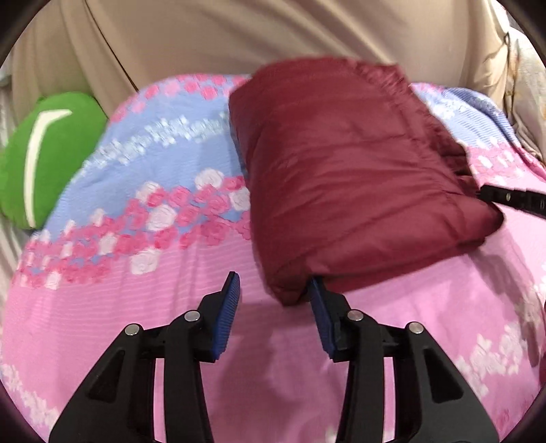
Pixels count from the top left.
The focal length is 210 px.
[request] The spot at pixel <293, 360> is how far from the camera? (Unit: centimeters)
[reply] 12.0cm.
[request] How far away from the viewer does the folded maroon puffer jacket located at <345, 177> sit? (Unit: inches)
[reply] 5.2in.
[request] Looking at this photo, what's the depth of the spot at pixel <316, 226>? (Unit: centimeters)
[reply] 12.1cm.
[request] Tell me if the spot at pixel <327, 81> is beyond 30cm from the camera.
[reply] No.
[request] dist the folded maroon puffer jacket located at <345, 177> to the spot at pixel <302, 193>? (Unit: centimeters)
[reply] 3.2cm.
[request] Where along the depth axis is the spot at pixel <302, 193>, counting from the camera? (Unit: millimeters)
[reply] 132mm.
